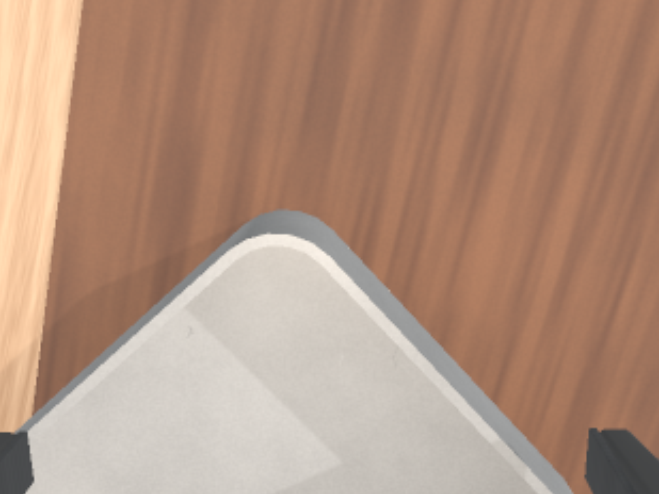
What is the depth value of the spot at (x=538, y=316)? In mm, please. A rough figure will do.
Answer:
182 mm
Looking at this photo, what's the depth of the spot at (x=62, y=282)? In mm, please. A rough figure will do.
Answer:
183 mm
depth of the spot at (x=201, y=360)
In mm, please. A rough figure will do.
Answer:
184 mm
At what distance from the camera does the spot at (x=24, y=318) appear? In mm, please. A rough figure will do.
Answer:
187 mm
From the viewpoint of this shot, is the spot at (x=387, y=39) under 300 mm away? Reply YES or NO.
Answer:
YES
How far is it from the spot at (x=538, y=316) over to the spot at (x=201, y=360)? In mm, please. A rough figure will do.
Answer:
78 mm
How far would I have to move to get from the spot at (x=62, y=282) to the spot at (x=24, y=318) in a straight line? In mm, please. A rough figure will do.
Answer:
13 mm
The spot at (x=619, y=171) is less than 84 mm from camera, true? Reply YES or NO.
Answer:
NO
